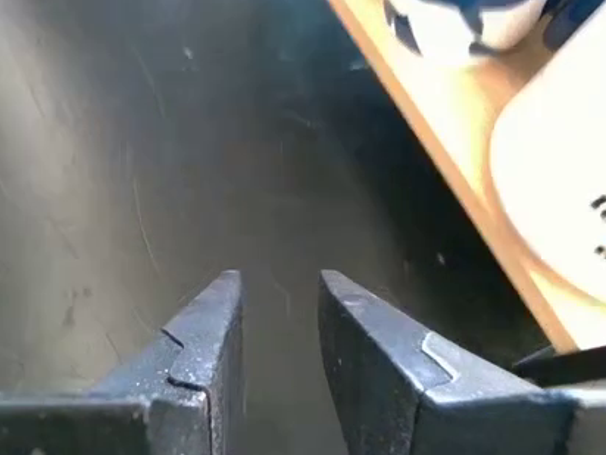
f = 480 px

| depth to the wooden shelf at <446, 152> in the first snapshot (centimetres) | 20.6 |
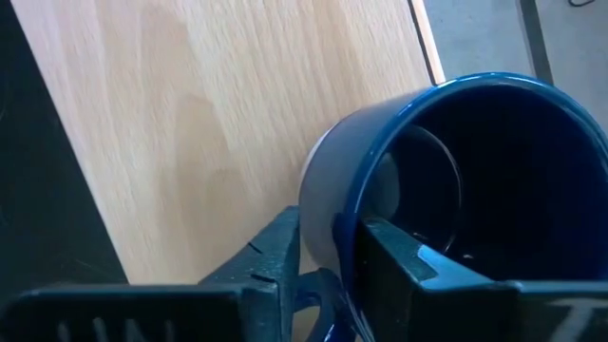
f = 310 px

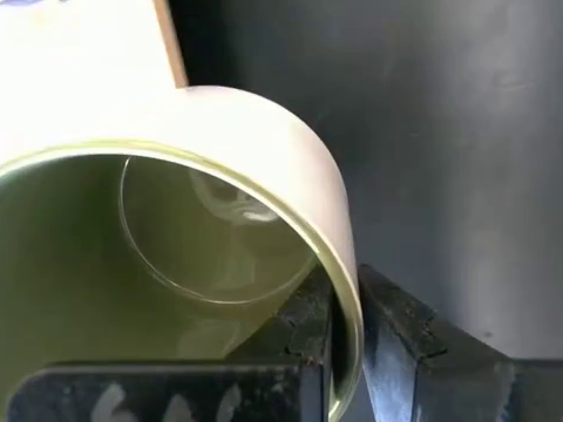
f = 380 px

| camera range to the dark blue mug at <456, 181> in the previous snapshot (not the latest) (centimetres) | 16.0 |
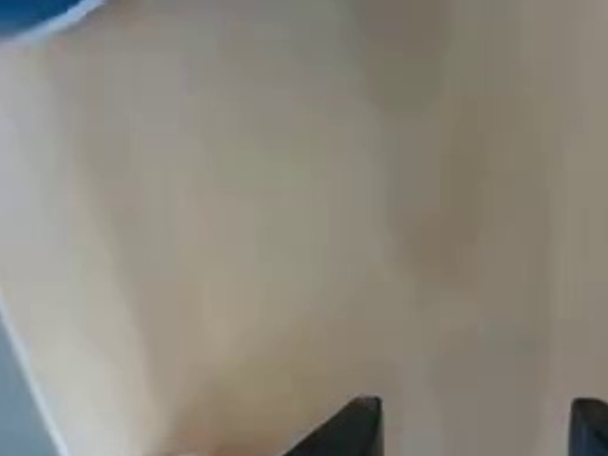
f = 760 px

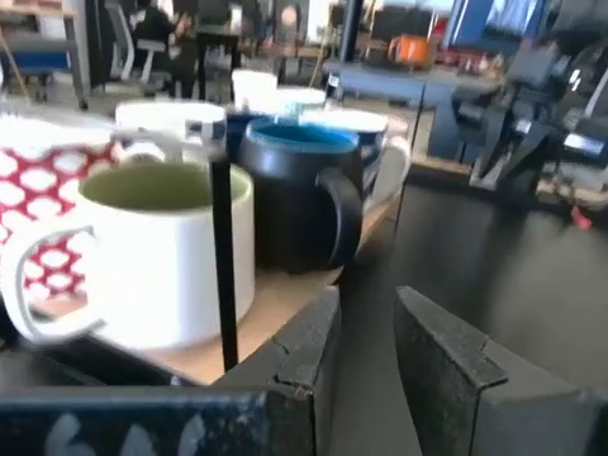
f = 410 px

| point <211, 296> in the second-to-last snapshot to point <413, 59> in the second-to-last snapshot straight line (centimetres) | 8.6 |
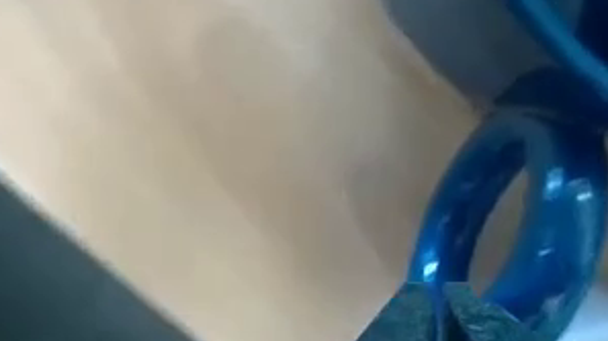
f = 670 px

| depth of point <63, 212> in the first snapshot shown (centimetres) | 21.2 |
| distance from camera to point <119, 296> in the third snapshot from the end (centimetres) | 22.5 |
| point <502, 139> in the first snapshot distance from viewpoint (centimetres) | 18.7 |
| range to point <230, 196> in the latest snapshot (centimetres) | 18.3 |
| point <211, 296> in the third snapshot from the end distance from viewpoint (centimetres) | 21.6 |
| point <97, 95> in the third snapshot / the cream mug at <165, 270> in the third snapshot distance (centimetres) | 10.2 |
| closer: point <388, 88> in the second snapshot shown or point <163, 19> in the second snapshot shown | point <163, 19> in the second snapshot shown |
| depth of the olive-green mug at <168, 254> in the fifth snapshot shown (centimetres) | 21.7 |
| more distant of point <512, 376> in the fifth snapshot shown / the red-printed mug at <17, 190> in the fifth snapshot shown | red-printed mug at <17, 190> in the fifth snapshot shown |
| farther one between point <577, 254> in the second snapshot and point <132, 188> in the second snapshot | point <132, 188> in the second snapshot |
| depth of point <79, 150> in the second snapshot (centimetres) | 15.2 |
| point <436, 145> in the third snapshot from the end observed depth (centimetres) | 18.6 |
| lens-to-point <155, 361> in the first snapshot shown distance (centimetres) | 6.5 |
